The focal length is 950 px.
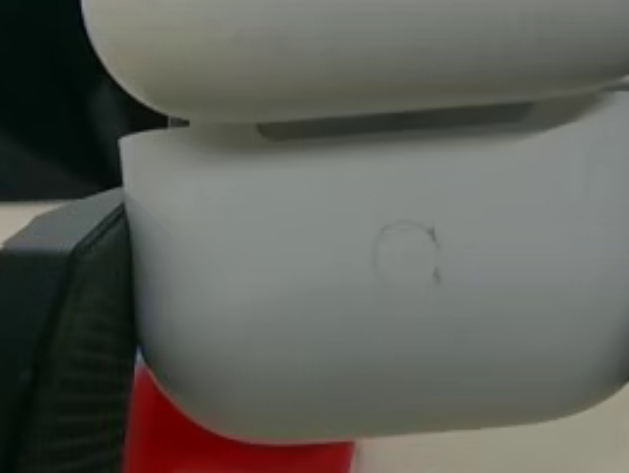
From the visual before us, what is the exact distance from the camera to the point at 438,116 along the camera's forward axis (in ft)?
0.282

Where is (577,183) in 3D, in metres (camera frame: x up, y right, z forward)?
(0.005, 0.023, 0.084)

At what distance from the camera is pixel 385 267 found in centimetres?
8.5

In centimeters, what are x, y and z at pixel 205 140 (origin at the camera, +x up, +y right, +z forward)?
(0.9, -1.0, 9.0)

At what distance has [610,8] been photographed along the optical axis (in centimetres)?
7.8

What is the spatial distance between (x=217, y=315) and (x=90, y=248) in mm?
13

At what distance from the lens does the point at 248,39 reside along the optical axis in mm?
79

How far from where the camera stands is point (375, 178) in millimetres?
86

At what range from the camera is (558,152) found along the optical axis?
84 mm

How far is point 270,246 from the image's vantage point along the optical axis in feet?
0.283

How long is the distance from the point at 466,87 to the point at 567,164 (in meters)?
0.012

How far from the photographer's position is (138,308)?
9.2 centimetres

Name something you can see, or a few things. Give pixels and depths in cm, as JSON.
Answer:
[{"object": "case", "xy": [397, 147], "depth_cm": 8.6}]
